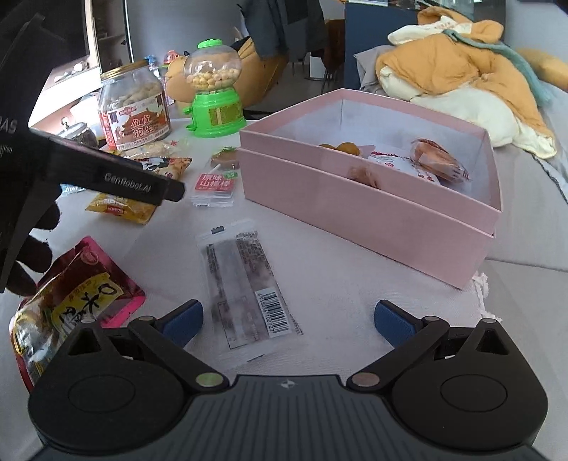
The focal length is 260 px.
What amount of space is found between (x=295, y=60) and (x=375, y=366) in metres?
1.485

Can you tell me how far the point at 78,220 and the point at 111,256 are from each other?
0.330ft

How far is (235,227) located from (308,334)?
0.108 metres

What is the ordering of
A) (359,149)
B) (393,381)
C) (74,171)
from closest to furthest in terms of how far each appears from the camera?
(393,381) → (74,171) → (359,149)

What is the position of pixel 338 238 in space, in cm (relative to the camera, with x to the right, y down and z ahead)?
(3.8, 0.0, 19.8)

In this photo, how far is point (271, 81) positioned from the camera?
4.867 ft

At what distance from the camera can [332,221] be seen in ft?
0.632

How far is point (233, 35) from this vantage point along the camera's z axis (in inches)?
124.87

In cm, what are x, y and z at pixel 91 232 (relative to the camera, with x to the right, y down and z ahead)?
(-19.8, -0.7, 21.3)

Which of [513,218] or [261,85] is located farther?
[261,85]

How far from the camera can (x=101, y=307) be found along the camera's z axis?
142 mm

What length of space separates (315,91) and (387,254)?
9.785 ft

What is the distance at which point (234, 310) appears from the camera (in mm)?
156

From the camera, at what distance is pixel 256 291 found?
166 millimetres

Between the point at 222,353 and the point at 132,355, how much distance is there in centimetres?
6.7

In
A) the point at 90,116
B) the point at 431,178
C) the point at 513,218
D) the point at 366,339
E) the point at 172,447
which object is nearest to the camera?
the point at 172,447

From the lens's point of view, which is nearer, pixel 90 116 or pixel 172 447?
pixel 172 447

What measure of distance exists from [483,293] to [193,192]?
0.273m

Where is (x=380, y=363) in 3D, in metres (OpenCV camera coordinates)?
(0.025, 0.033, 0.062)

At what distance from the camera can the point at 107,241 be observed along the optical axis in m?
0.203

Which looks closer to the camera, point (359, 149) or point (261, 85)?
point (359, 149)

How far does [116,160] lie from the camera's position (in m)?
0.119

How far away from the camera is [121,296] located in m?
0.151
